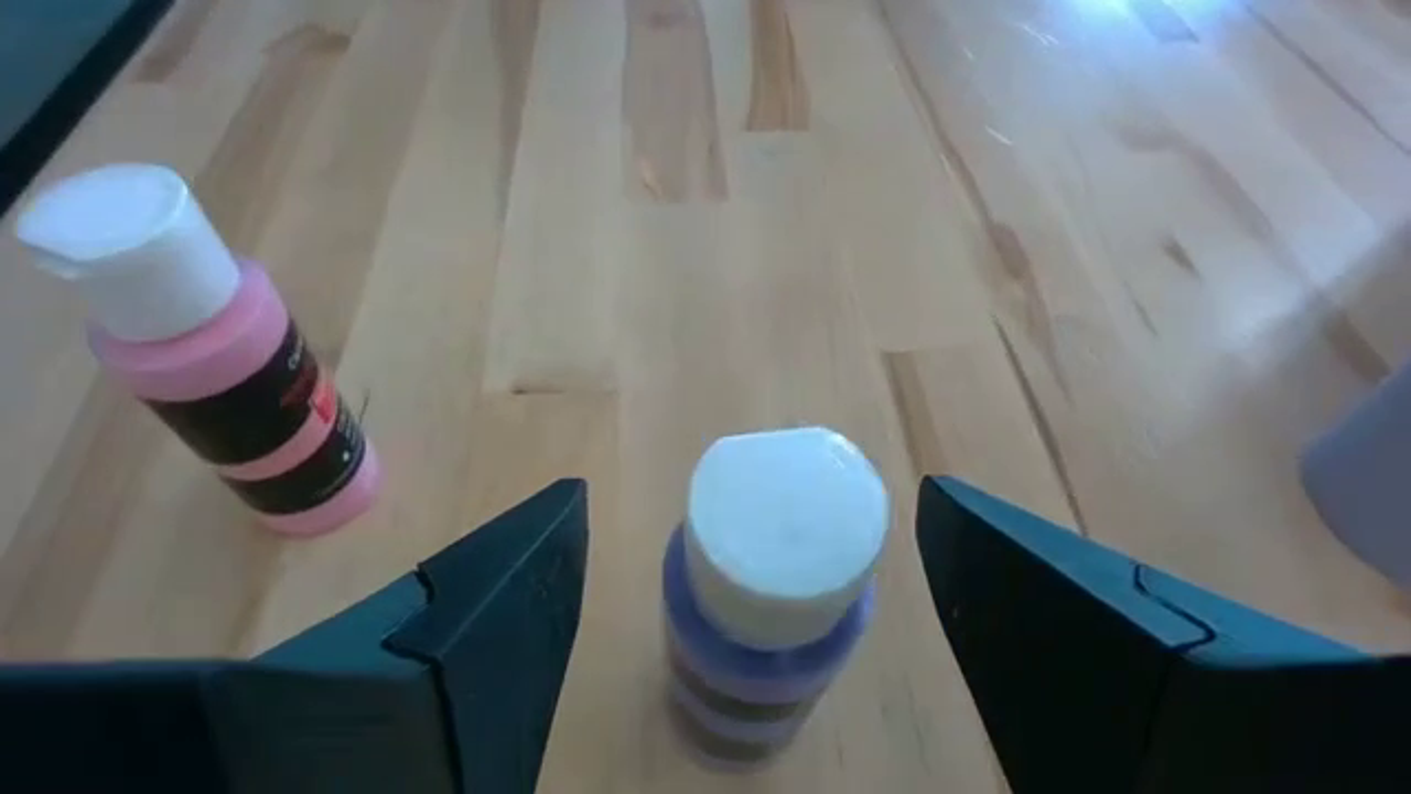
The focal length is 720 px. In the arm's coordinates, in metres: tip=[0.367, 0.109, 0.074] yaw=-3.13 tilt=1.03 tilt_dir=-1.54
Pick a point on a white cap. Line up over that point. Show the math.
White cap: pixel (115, 230)
Going straight down, the gripper lands at: (770, 516)
Gap right in the picture ≈ -0.113 m
Gap up in the picture ≈ 0.045 m
Picture right, in the arm's axes = (cos(yaw), sin(yaw)) = (cos(-3.13), sin(-3.13)) = (-1.000, -0.012)
Picture up, in the arm's axes = (-sin(yaw), cos(yaw)) = (0.012, -1.000)
Move = gap right × picture right + gap up × picture up = -0.113 × (-1.000, -0.012) + 0.045 × (0.012, -1.000) = (0.114, -0.044) m
Target = tip + move = (0.367, 0.109) + (0.114, -0.044) = (0.481, 0.065) m
Distance to move = √(0.114² + (-0.044)²) = 0.122 m
Lined up before the move (within 0.02 m)? 0.122 ≥ 0.02, so no
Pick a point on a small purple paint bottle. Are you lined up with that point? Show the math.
Small purple paint bottle: pixel (781, 537)
Going straight down, the gripper lands at: (770, 516)
Gap right in the picture ≈ 0.000 m
Gap up in the picture ≈ -0.011 m
Picture right, in the arm's axes = (cos(yaw), sin(yaw)) = (cos(-3.13), sin(-3.13)) = (-1.000, -0.012)
Picture up, in the arm's axes = (-sin(yaw), cos(yaw)) = (0.012, -1.000)
Move = gap right × picture right + gap up × picture up = 0.000 × (-1.000, -0.012) + (-0.011) × (0.012, -1.000) = (0.000, 0.011) m
Target = tip + move = (0.367, 0.109) + (0.000, 0.011) = (0.367, 0.120) m
Distance to move = √(0.000² + 0.011²) = 0.011 m
Lined up (within 0.02 m)? 0.011 < 0.02, so yes
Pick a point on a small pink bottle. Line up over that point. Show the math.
Small pink bottle: pixel (192, 331)
Going straight down, the gripper lands at: (770, 516)
Gap right in the picture ≈ -0.111 m
Gap up in the picture ≈ 0.042 m
Picture right, in the arm's axes = (cos(yaw), sin(yaw)) = (cos(-3.13), sin(-3.13)) = (-1.000, -0.012)
Picture up, in the arm's axes = (-sin(yaw), cos(yaw)) = (0.012, -1.000)
Move = gap right × picture right + gap up × picture up = -0.111 × (-1.000, -0.012) + 0.042 × (0.012, -1.000) = (0.112, -0.041) m
Target = tip + move = (0.367, 0.109) + (0.112, -0.041) = (0.479, 0.068) m
Distance to move = √(0.112² + (-0.041)²) = 0.119 m
Lined up before the move (within 0.02 m)? 0.119 ≥ 0.02, so no
